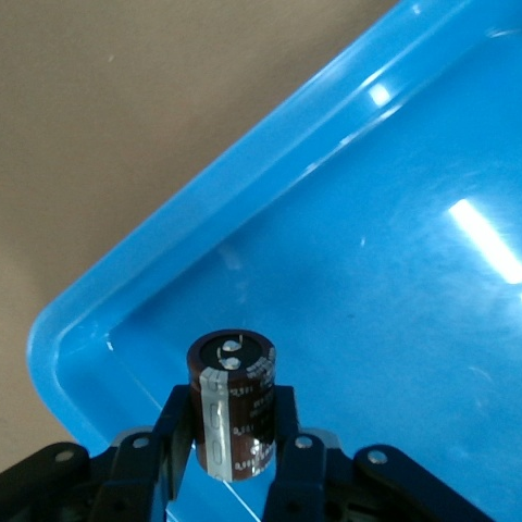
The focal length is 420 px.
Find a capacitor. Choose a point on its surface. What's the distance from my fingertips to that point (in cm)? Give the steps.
Where the fingertips would meet: at (232, 425), depth ≈ 16.4 cm
Capacitor: at (230, 361), depth ≈ 13.5 cm
Forward = object depth - fingertip depth = 13.5 - 16.4 = -2.9 cm
Right of the fingertips ≈ 0.1 cm
Down from the fingertips ≈ -3.1 cm
Distance = √(forward² + right² + down²) = √((-2.9)² + 0.1² + (-3.1)²) = 4.2 cm
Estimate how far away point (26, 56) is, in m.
0.18
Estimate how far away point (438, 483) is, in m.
0.10
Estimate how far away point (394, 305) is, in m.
0.18
